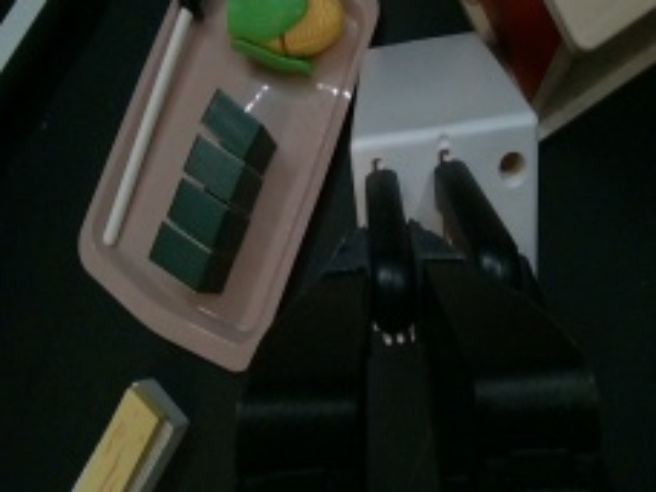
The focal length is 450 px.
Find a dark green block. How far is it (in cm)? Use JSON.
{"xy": [237, 130], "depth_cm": 27.6}
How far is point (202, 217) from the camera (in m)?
0.270
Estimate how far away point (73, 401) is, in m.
0.306
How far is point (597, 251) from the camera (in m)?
0.285
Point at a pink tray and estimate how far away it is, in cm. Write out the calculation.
Location: (306, 116)
Endpoints: (129, 104), (322, 179)
Size in pixels = √((322 − 129)² + (179 − 104)²) = 207 px
Actual size ≈ 14.7 cm
Distance from the camera = focal length × actual size ÷ size in pixels = 450 × 14.7 ÷ 207 = 32.0 cm
